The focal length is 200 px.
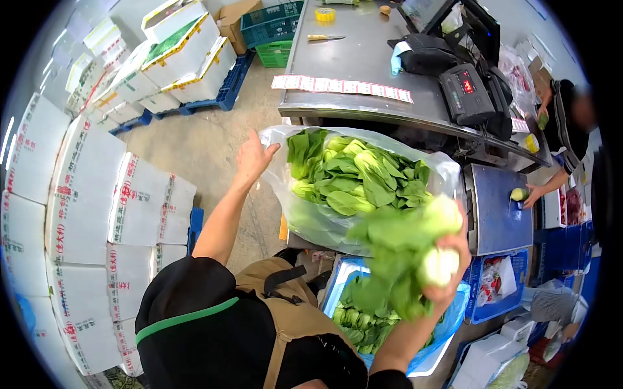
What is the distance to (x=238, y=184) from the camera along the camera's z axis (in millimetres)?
381

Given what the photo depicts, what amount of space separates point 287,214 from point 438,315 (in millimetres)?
457

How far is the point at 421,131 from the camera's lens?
3.656 feet

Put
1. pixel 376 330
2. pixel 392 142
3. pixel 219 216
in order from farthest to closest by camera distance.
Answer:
1. pixel 376 330
2. pixel 392 142
3. pixel 219 216

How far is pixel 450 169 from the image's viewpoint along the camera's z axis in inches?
11.04

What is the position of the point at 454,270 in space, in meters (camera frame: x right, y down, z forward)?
(0.192, 0.093, 0.186)

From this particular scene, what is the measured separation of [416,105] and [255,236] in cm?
126.8

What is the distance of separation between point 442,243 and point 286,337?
8.32 inches

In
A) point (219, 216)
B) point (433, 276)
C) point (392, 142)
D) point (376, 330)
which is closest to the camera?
point (433, 276)

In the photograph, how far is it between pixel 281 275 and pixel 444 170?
43.8 centimetres

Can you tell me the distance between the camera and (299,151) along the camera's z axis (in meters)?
0.53

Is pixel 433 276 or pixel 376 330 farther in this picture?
pixel 376 330

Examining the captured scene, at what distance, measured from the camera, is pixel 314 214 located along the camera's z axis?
500mm

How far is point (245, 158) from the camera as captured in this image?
40.3cm

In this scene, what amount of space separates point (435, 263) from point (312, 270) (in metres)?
1.16

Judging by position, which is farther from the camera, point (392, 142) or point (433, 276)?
point (392, 142)

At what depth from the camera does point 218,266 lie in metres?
0.29

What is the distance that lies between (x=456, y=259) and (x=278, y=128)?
0.47 m

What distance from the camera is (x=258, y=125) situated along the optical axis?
1.58 meters

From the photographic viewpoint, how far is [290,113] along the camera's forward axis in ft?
2.12

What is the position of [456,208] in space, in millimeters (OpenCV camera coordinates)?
(194, 14, 198)

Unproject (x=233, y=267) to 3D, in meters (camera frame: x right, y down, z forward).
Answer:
(-0.530, 0.544, 1.396)
